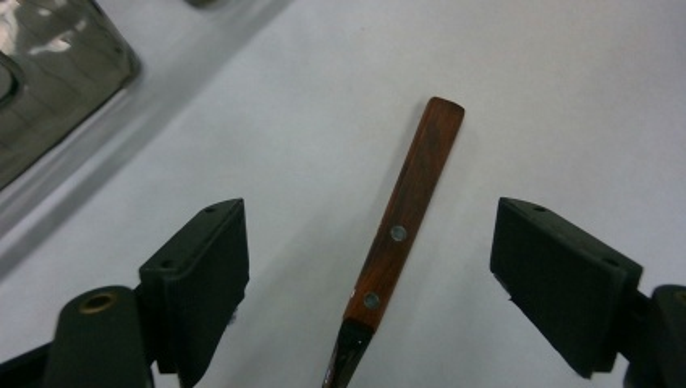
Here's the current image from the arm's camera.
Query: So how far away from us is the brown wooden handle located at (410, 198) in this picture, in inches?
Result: Roughly 5.4 inches from the viewpoint.
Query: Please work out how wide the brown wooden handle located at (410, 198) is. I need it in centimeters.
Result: The brown wooden handle located at (410, 198): about 1.3 centimeters.
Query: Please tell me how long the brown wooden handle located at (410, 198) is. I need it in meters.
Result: 0.094 meters.
